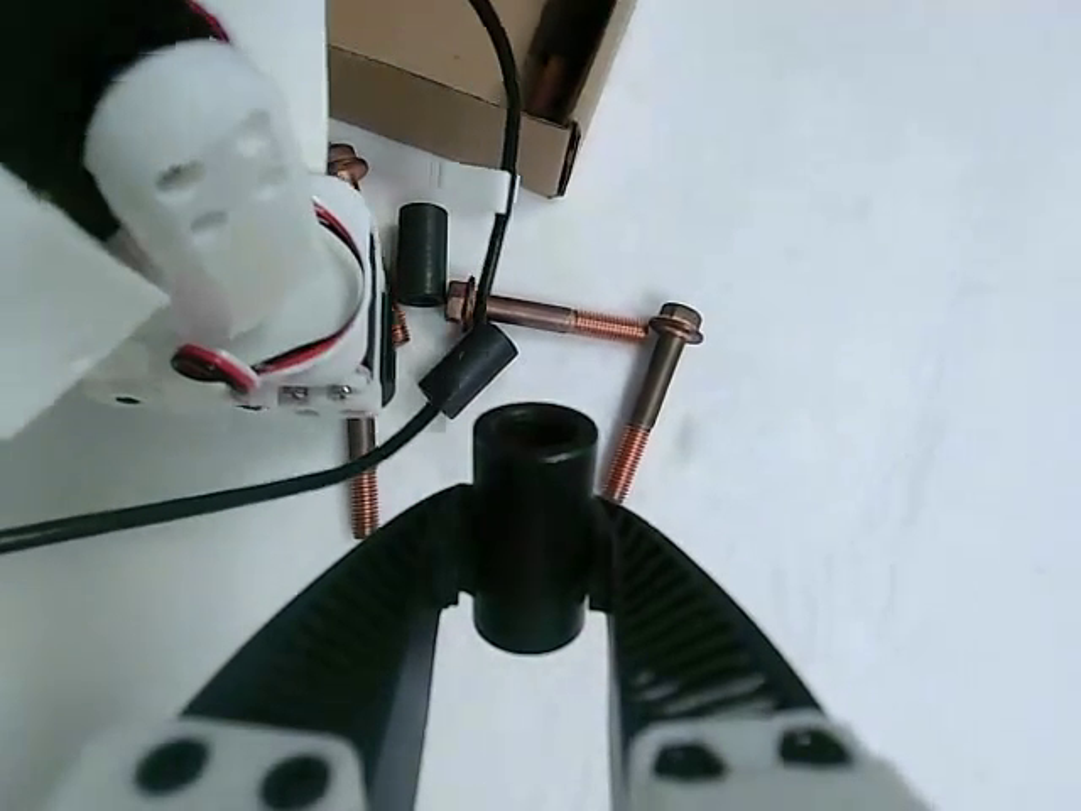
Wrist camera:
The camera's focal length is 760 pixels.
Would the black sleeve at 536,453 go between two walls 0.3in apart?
no
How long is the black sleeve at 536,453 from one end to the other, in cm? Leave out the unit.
4.2
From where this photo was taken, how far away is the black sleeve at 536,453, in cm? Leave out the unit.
11.5
